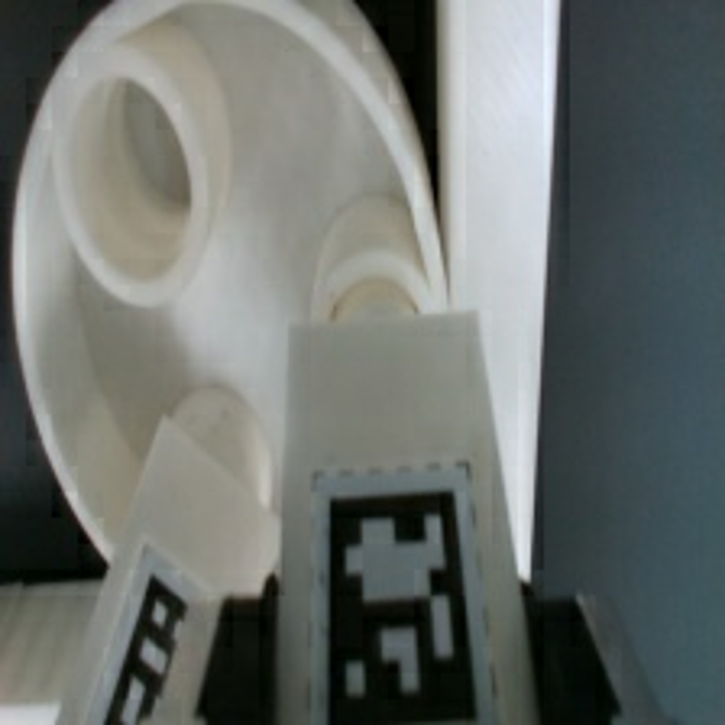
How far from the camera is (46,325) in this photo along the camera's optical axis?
0.124m

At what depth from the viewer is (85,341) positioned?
0.454ft

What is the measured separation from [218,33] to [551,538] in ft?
0.436

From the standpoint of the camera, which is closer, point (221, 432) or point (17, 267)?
point (17, 267)

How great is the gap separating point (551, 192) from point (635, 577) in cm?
8.9

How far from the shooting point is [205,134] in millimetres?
111

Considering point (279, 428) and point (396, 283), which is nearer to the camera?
point (396, 283)

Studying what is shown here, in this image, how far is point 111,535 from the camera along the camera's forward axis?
136mm

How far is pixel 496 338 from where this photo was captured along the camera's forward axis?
116 millimetres

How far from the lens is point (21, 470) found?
0.167 metres

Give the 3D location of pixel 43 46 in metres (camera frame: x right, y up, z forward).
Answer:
(-0.081, 0.043, 0.128)

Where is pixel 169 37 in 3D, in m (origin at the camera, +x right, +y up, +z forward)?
(-0.043, 0.039, 0.111)

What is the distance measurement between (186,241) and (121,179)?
0.91 inches

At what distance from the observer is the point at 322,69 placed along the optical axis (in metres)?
0.122

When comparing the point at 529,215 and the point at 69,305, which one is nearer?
the point at 529,215

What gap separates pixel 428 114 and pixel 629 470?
0.093m

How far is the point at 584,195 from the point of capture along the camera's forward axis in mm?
135

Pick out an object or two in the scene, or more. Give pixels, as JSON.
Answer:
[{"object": "seat disc", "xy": [195, 292]}, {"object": "tagged leg", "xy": [390, 487]}]
